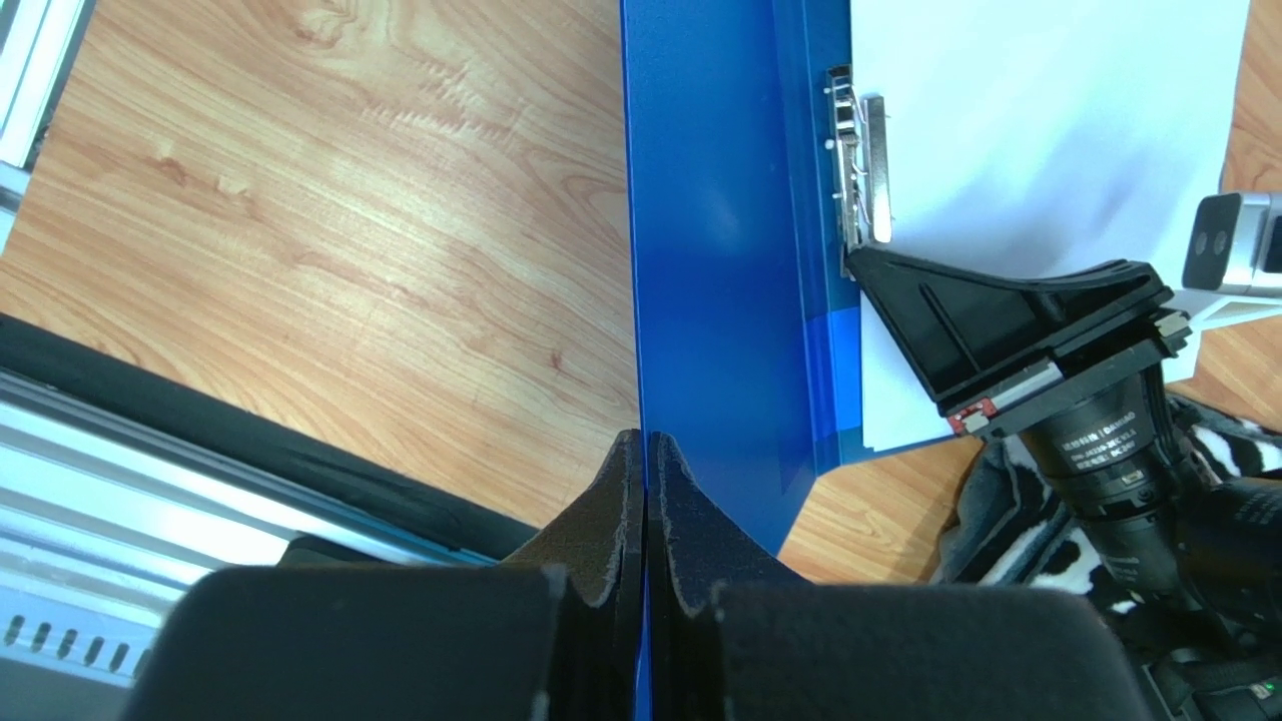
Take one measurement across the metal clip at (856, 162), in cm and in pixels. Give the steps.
True span: about 7.5 cm
Endpoints: (852, 87), (862, 245)
Apparent span = sqrt((862 - 852)^2 + (245 - 87)^2) = 158 px
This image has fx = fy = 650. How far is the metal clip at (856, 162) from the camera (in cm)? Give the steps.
Depth = focal length * true span / apparent span = 650 * 7.5 / 158 = 30.9 cm
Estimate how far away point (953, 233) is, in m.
0.34
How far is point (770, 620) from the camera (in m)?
0.03
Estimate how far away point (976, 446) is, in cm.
38.9
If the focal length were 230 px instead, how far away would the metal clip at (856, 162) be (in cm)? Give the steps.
Depth = focal length * true span / apparent span = 230 * 7.5 / 158 = 10.9 cm
